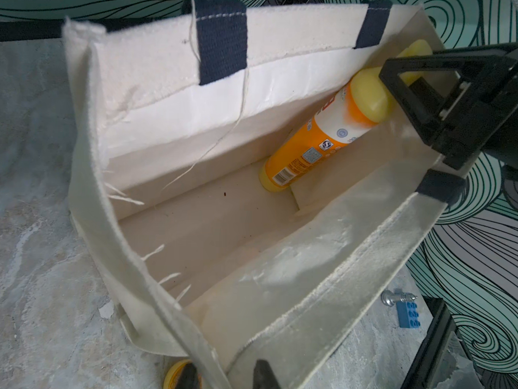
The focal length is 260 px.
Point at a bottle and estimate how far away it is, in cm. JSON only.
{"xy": [360, 104], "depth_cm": 24.7}
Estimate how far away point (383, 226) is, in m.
0.190
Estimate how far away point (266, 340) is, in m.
0.119
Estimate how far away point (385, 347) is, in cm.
47.8
